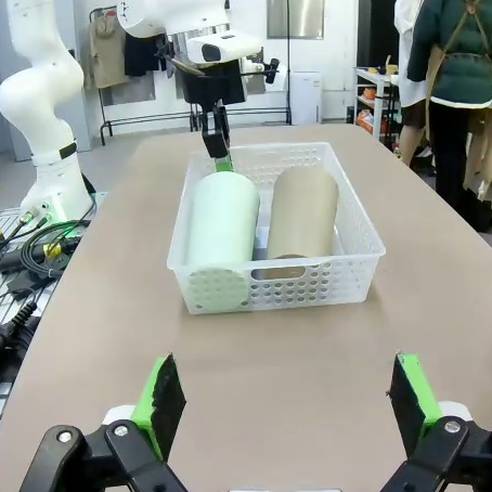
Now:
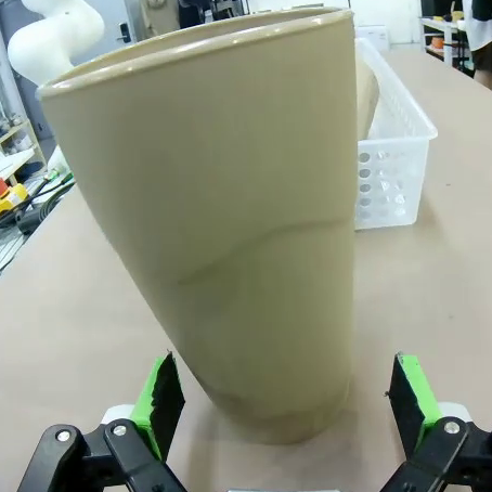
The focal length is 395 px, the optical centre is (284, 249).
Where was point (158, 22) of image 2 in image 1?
[104, 52]
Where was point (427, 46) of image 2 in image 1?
[359, 96]
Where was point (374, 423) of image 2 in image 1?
[351, 423]
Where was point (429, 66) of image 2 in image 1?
[368, 147]
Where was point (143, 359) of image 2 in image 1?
[199, 395]
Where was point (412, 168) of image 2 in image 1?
[366, 270]
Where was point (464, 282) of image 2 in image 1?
[396, 342]
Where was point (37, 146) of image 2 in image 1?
out of view
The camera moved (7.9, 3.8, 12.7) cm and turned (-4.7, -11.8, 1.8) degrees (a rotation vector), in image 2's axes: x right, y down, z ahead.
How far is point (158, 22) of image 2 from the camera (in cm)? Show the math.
In image 1: (104, 52)
Lens distortion: too large to triangulate
Depth by eye: about 311.1 cm
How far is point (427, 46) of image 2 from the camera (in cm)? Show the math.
In image 1: (359, 96)
Lens distortion: too large to triangulate
Depth by eye: about 266.5 cm
